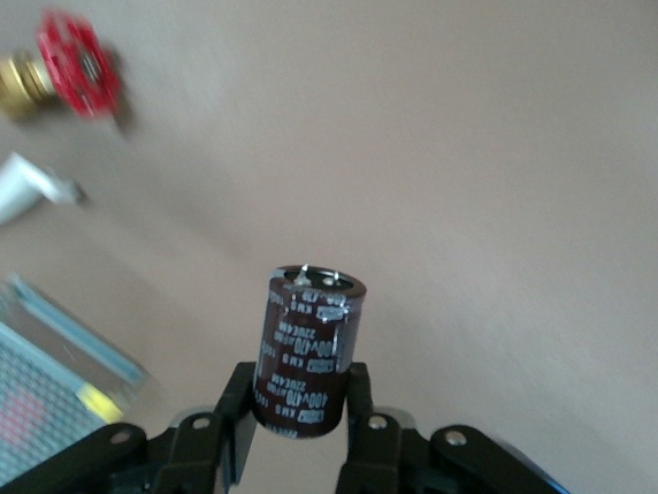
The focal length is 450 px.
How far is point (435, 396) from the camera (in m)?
0.303
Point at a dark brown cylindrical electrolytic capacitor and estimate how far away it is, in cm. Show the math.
Location: (307, 351)
Opposite edges: (292, 436), (321, 267)
Apparent size = √((321 − 292)² + (436 − 267)²) = 171 px
True size ≈ 5.1 cm
Distance from the camera = focal length × true size / apparent size = 450 × 5.1 / 171 = 13.4 cm
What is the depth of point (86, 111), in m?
0.231
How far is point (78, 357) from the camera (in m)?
0.269
